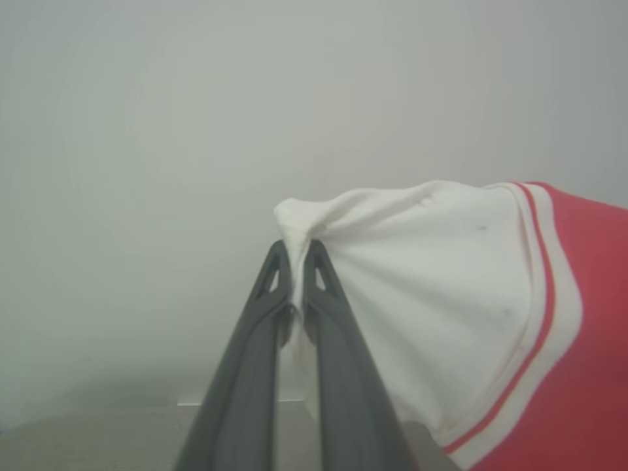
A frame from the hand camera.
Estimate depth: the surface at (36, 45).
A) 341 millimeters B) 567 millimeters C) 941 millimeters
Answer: A)
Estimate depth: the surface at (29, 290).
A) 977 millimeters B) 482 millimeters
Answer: B)
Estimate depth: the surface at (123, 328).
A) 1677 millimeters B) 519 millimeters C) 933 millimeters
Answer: B)
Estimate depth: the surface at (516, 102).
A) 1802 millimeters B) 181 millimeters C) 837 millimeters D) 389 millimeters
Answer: D)
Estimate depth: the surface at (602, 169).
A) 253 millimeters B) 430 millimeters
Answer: B)
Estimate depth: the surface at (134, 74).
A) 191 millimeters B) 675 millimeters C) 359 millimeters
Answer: C)
